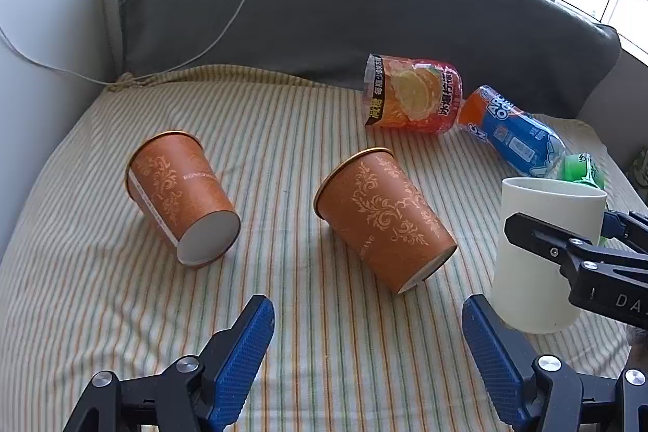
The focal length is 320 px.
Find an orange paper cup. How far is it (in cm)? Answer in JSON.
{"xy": [370, 201], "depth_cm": 19.6}
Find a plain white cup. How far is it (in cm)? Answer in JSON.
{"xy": [529, 291], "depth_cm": 17.3}
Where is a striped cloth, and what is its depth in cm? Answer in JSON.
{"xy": [367, 425], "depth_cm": 15.6}
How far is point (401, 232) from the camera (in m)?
0.19
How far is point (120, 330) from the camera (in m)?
0.16
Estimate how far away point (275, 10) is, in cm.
34.6
